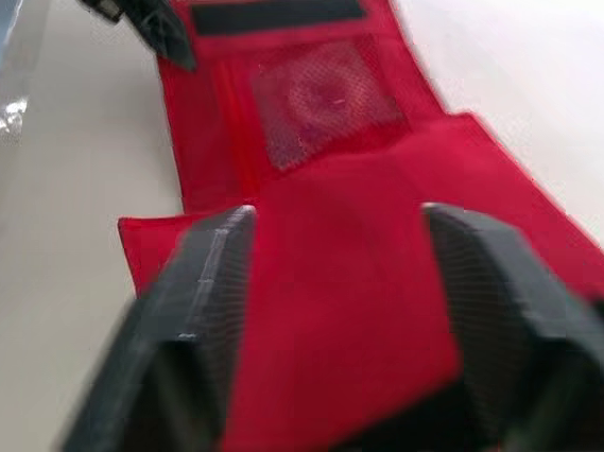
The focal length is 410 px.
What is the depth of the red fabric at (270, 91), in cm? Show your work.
Real size: about 18.7 cm
Opposite edges: (167, 111), (415, 63)
Apparent size = sqrt((415 - 167)^2 + (111 - 63)^2) = 253 px
Depth = focal length * real size / apparent size = 410 * 18.7 / 253 = 30.3 cm
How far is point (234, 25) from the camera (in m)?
0.303
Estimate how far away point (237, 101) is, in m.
0.278
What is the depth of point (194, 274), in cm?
6.7
